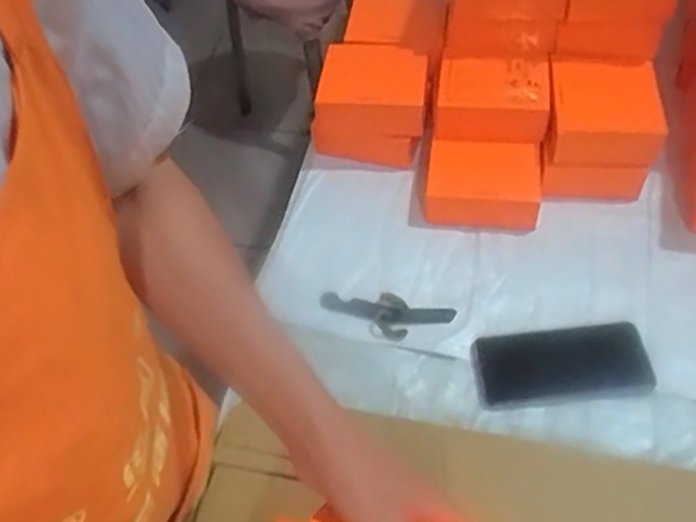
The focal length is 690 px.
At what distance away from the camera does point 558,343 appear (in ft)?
2.333

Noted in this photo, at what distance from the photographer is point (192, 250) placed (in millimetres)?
405

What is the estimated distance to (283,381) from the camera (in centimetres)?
40.9

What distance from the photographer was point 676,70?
0.925 m

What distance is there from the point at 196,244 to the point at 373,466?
0.555 feet

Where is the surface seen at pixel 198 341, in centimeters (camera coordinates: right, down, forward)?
(-8.9, 4.8, 40.9)

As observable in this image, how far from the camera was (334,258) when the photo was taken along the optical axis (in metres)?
0.804

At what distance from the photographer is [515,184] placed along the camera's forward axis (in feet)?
2.594

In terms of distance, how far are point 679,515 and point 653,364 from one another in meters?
0.167

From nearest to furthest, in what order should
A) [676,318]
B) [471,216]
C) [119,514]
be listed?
[119,514] < [676,318] < [471,216]

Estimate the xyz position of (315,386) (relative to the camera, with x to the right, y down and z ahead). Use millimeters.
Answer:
(-20, 76, 417)

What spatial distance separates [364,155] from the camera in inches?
34.10

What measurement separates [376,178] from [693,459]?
463 millimetres

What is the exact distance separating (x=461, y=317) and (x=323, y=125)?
30.6 cm

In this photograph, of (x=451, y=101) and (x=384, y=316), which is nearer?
(x=384, y=316)

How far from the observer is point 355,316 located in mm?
748

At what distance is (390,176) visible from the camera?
2.824ft

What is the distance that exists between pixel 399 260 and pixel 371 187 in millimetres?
119

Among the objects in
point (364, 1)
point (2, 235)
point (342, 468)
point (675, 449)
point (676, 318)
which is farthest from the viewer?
point (364, 1)

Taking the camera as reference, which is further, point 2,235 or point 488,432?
point 488,432

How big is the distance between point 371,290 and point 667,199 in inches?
14.86

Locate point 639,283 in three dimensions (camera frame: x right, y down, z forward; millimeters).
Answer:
(314, 24, 742)
